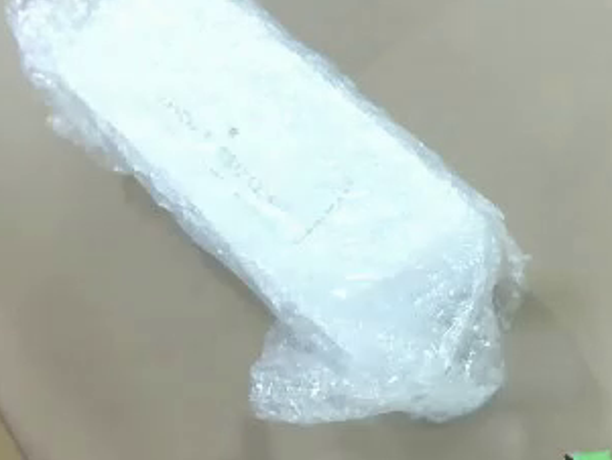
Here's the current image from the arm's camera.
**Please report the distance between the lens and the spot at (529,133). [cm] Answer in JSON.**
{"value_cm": 24.7}

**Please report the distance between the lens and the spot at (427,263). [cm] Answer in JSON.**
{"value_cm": 16.9}

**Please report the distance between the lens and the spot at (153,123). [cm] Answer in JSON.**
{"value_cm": 19.1}

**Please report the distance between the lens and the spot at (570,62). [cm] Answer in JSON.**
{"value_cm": 24.8}

